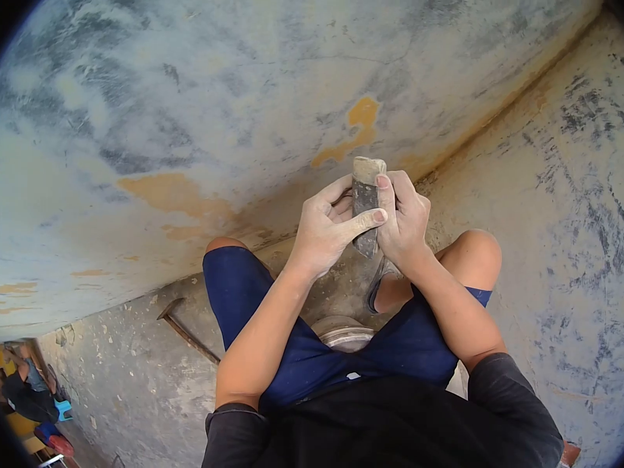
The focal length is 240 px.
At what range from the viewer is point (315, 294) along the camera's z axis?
34.86 inches

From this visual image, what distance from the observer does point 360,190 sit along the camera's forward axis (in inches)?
10.74

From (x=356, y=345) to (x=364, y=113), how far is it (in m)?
0.493

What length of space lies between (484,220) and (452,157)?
19.6cm

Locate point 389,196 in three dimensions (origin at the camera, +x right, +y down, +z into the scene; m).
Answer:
(0.086, -0.042, 0.257)

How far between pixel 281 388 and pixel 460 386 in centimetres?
37.0

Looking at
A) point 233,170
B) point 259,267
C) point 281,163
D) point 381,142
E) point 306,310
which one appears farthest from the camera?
point 306,310

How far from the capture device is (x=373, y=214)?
269mm

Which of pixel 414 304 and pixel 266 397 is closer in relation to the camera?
pixel 266 397

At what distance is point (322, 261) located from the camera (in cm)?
28.2

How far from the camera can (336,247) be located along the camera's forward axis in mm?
277

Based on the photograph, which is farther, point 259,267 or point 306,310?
point 306,310

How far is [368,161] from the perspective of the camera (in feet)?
0.857

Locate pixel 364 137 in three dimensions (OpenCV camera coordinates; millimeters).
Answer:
(75, -140, 324)

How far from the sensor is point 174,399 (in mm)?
806

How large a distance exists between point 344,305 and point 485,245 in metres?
0.639

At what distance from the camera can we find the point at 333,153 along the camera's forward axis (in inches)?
13.62

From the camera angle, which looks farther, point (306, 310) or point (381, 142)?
point (306, 310)

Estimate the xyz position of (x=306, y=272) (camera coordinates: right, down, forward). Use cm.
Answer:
(-0.7, 4.6, 28.8)

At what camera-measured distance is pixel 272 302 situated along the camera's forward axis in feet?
0.986

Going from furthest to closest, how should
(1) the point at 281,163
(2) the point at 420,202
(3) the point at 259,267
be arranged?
1. (3) the point at 259,267
2. (1) the point at 281,163
3. (2) the point at 420,202

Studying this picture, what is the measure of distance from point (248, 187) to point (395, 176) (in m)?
0.213

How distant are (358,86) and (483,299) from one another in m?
0.407
